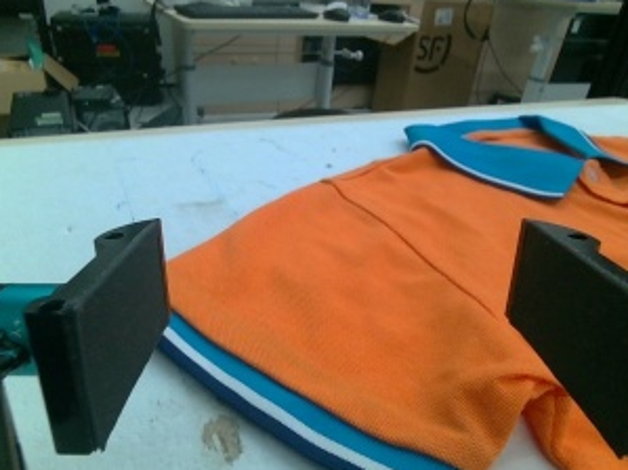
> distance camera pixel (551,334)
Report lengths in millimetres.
92 millimetres.
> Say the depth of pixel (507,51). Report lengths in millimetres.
2622 millimetres.
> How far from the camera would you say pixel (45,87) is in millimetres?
2129 millimetres.
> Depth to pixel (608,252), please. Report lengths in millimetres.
262 millimetres.
